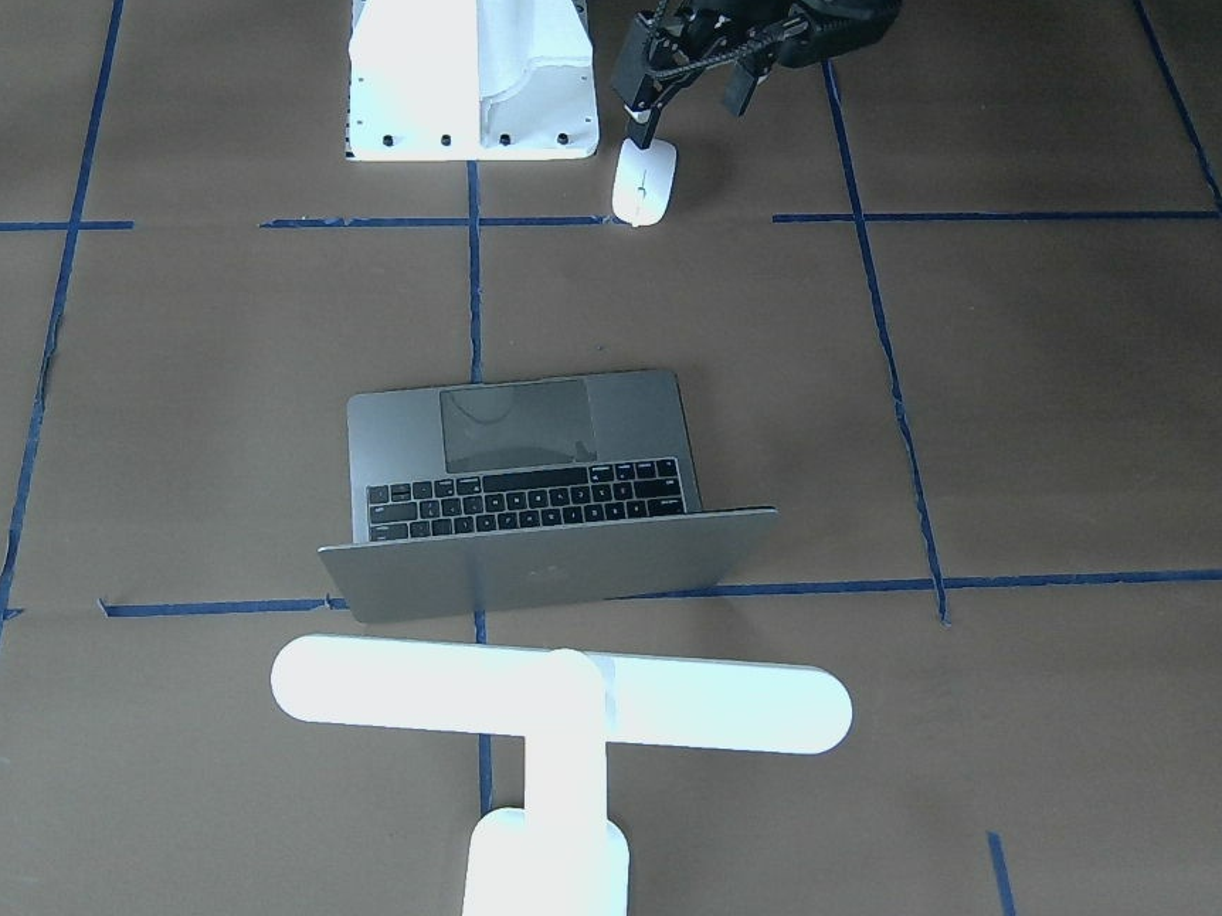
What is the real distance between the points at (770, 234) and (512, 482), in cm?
39.1
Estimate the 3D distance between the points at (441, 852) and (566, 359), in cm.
45.3
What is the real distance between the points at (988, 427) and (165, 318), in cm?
78.8
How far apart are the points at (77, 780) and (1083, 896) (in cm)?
78.5
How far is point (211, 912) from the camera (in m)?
0.729
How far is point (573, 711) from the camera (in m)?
0.459
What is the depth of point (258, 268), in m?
0.963
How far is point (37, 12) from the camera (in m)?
1.082
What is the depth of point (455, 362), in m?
0.928
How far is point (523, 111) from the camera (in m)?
1.041
